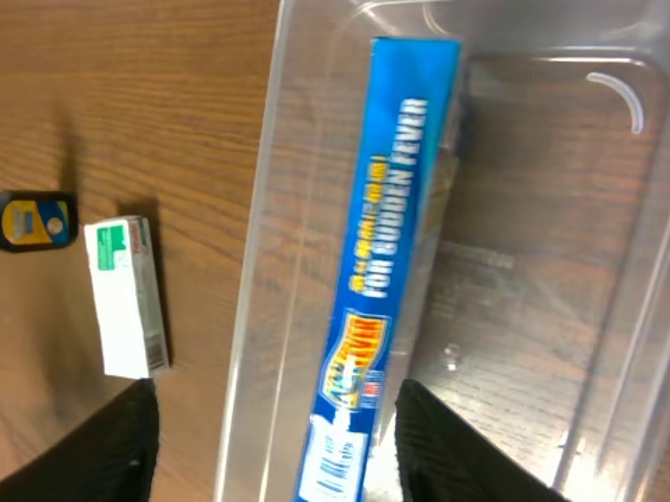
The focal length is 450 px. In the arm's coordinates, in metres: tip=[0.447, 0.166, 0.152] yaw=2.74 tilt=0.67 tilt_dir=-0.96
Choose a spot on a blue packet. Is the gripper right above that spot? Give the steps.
Blue packet: at (412, 63)
Where the gripper would land: (456, 294)
Gap right in the image ≈ 0.006 m (measured in the arm's xy plane; from this camera angle, the point appears left of the landing spot)
Gap up in the image ≈ 0.086 m
Image right, in the arm's axes = (cos(yaw), sin(yaw)) = (cos(2.74), sin(2.74)) = (-0.920, 0.391)
Image up, in the arm's axes = (-sin(yaw), cos(yaw)) = (-0.391, -0.920)
Move = gap right · image right + gap up · image up = 0.006 · (-0.920, 0.391) + 0.086 · (-0.391, -0.920) = (-0.039, -0.077) m
Target = tip + move = (0.447, 0.166) + (-0.039, -0.077) = (0.408, 0.089) m
Distance to move = √((-0.039)² + (-0.077)²) = 0.086 m
Lined up (within 0.02 m)? 0.086 ≥ 0.02, so no
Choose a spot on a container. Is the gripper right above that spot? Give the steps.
Container: at (552, 346)
Where the gripper would land: (456, 294)
Gap right in the image ≈ 0.043 m
Gap up in the image ≈ -0.020 m
Image right, in the arm's axes = (cos(yaw), sin(yaw)) = (cos(2.74), sin(2.74)) = (-0.920, 0.391)
Image up, in the arm's axes = (-sin(yaw), cos(yaw)) = (-0.391, -0.920)
Move = gap right · image right + gap up · image up = 0.043 · (-0.920, 0.391) + (-0.020) · (-0.391, -0.920) = (-0.032, 0.035) m
Target = tip + move = (0.447, 0.166) + (-0.032, 0.035) = (0.415, 0.201) m
Distance to move = √((-0.032)² + 0.035²) = 0.047 m
Lined up (within 0.02 m)? 0.047 ≥ 0.02, so no
